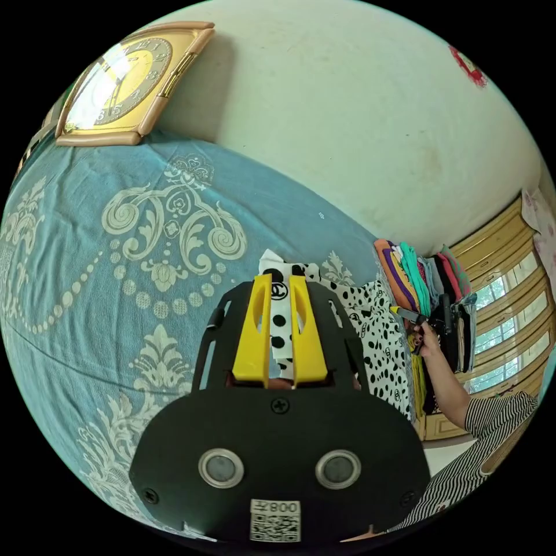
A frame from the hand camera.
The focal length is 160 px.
### Find which of the spot at pixel [197, 241] and the spot at pixel [135, 300] lies farther from the camera.
the spot at pixel [197, 241]

### Work out how far the spot at pixel [249, 204] is from the camera's viewpoint. Use m.
approx. 0.399 m

### distance from camera to the spot at pixel [368, 294], in m?
approx. 0.590 m

### How far into the scene is the spot at pixel [376, 252], counting from the camera, in m?
approx. 0.891 m

